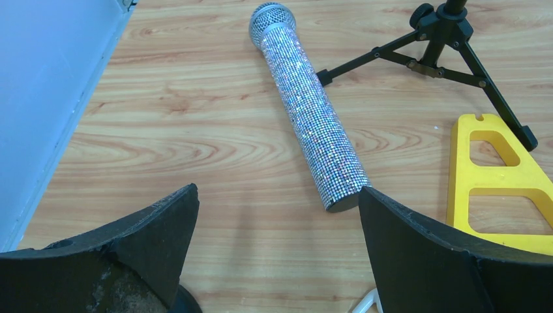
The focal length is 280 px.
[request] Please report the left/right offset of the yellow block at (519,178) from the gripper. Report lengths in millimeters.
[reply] Close to 181 mm right.
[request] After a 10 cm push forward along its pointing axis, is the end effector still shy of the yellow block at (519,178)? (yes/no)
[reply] no
